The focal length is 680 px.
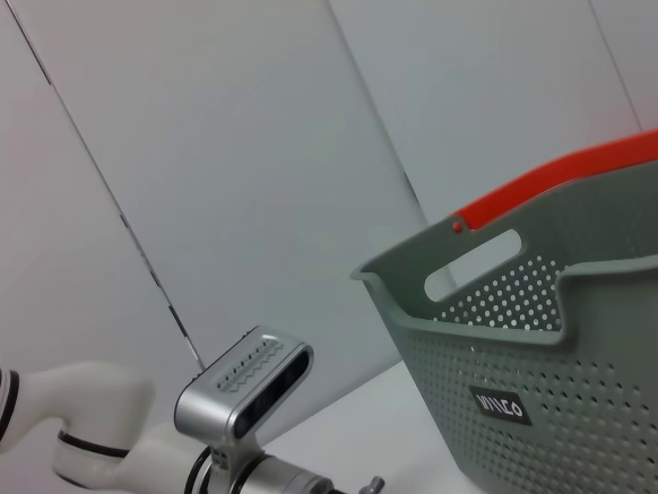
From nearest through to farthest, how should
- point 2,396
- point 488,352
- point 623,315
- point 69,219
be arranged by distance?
1. point 623,315
2. point 488,352
3. point 2,396
4. point 69,219

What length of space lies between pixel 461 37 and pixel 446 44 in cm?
2.8

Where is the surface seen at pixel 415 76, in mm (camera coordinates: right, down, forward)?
(108, -212, 851)

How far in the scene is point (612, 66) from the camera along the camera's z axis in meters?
0.61

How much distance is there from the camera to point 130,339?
0.85m

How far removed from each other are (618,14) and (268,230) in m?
0.48

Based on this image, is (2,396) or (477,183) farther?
(477,183)

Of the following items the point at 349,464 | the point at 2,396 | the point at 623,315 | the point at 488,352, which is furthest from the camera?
the point at 349,464

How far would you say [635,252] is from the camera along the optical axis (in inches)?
24.03

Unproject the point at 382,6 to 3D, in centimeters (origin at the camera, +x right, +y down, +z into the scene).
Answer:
(6.7, -29.8, 85.0)

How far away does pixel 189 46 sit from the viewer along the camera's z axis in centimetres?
86.6

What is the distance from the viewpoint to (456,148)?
844 millimetres

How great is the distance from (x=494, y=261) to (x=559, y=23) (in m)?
0.35

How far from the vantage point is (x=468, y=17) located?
743mm

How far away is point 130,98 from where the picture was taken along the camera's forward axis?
847mm

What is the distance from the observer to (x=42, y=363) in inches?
32.27

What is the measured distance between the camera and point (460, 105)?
805mm

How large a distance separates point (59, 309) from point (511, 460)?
581 millimetres

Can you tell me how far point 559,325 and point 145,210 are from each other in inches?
19.87

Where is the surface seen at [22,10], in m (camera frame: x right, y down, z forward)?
(-0.357, -0.275, 0.812)

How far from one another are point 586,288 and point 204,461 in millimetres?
275

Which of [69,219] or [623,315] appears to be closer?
[623,315]

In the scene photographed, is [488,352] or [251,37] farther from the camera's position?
[251,37]
